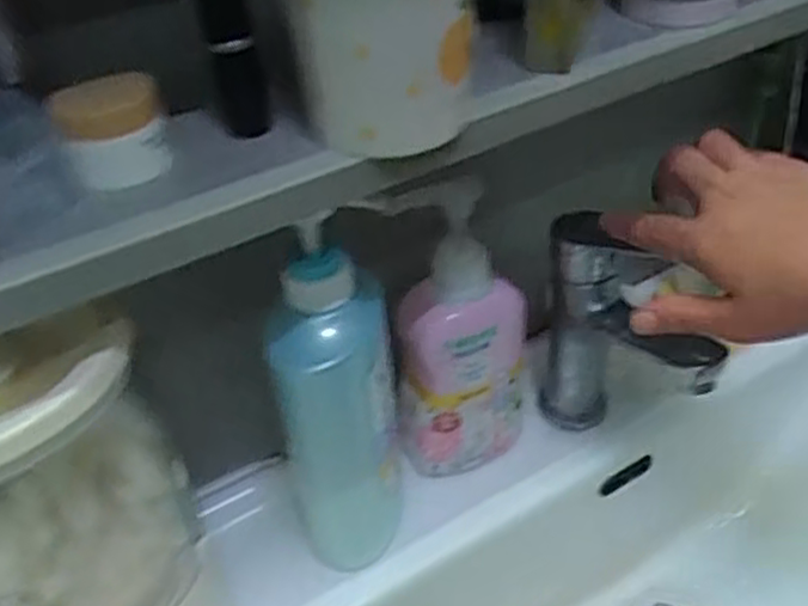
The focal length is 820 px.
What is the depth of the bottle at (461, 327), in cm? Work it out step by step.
Endpoints: (463, 177), (463, 473)
Actual size: about 19.1 cm
Size in the image = 473 - 177 = 296 px
Distance from the camera = focal length * actual size / size in the image = 820 * 19.1 / 296 = 52.9 cm
